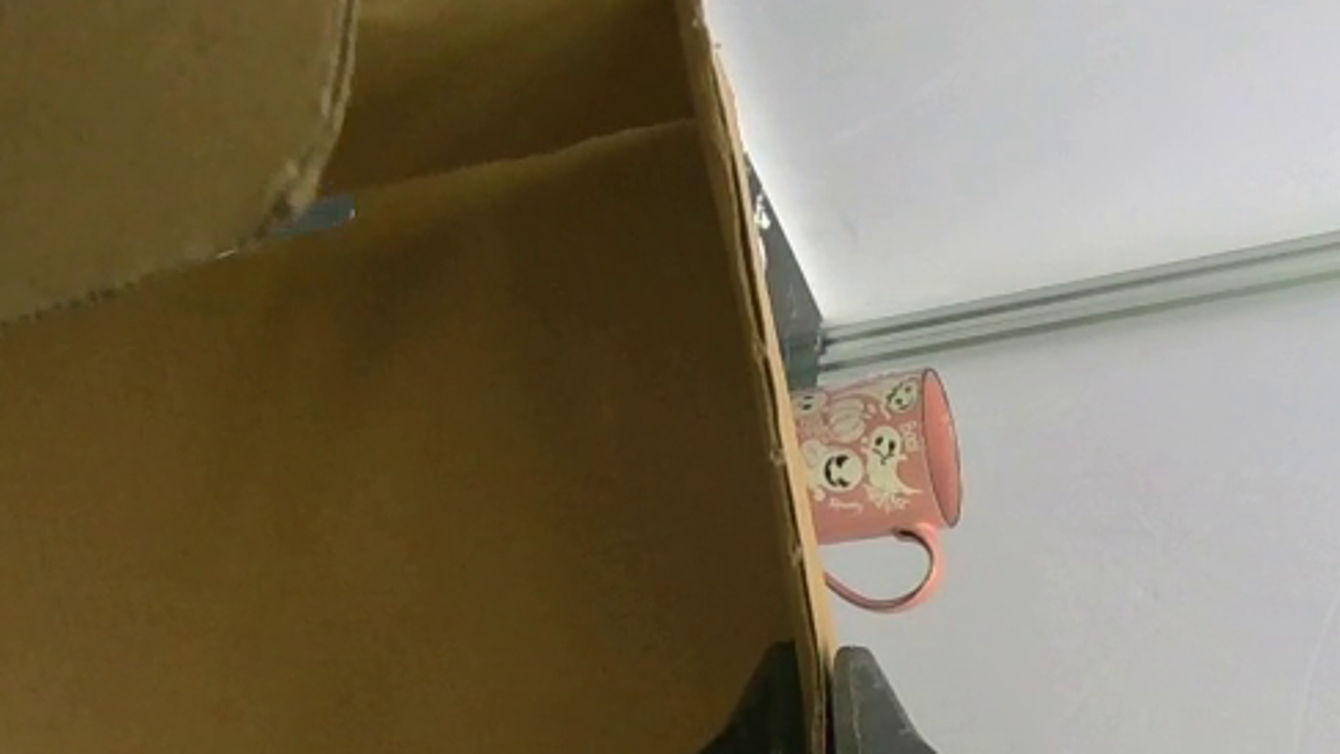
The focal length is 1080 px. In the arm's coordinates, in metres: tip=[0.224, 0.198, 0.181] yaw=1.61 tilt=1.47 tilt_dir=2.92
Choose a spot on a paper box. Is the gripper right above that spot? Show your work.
Paper box: pixel (353, 546)
Going straight down, the gripper lands at: (514, 702)
Gap right in the picture ≈ -0.014 m
Gap up in the picture ≈ 0.024 m
Picture right, in the arm's axes = (cos(yaw), sin(yaw)) = (cos(1.61), sin(1.61)) = (-0.039, 0.999)
Picture up, in the arm's axes = (-sin(yaw), cos(yaw)) = (-0.999, -0.039)
Move = gap right · picture right + gap up · picture up = -0.014 · (-0.039, 0.999) + 0.024 · (-0.999, -0.039) = (-0.023, -0.015) m
New position = tip + move = (0.224, 0.198) + (-0.023, -0.015) = (0.201, 0.183) m
Length of the move = √((-0.023)² + (-0.015)²) = 0.027 m
Lined up (within 0.02 m)? 0.027 ≥ 0.02, so no
